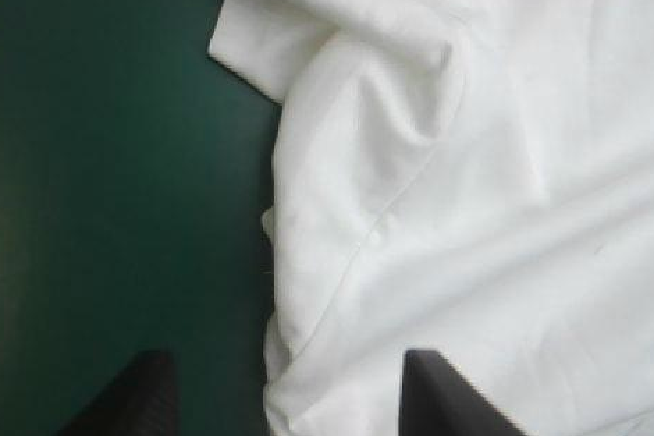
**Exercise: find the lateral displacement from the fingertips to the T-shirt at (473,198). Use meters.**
right by 0.068 m

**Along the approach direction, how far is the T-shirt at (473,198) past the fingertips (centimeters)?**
about 13.6 cm

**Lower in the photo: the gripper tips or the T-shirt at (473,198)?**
the gripper tips

